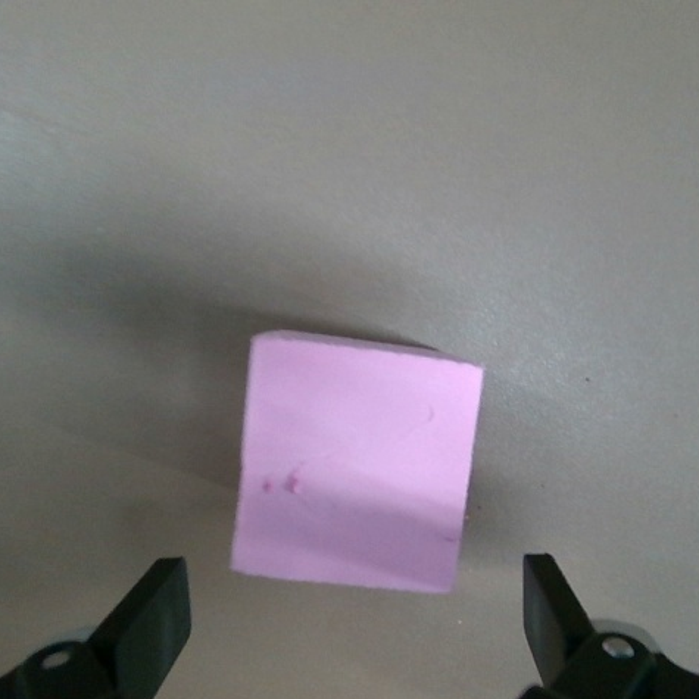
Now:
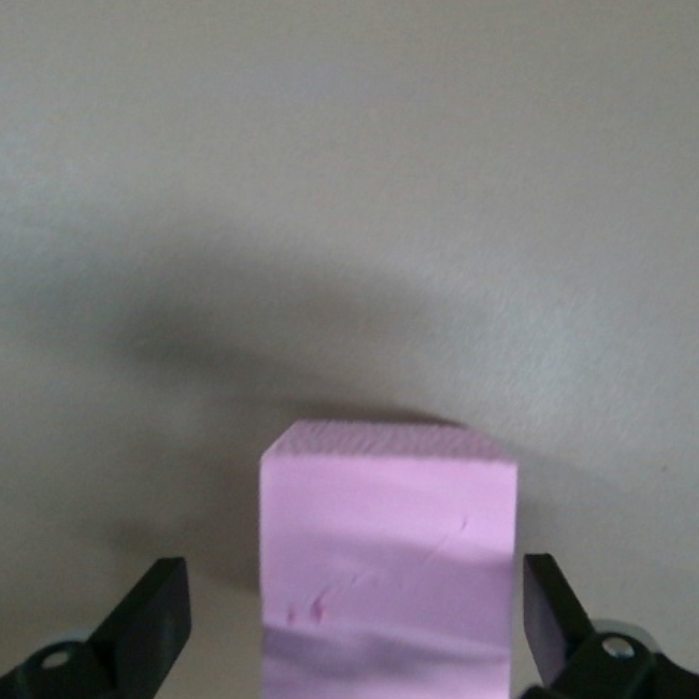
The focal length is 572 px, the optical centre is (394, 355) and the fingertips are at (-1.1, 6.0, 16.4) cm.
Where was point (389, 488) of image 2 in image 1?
[367, 376]
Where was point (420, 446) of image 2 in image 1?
[397, 349]
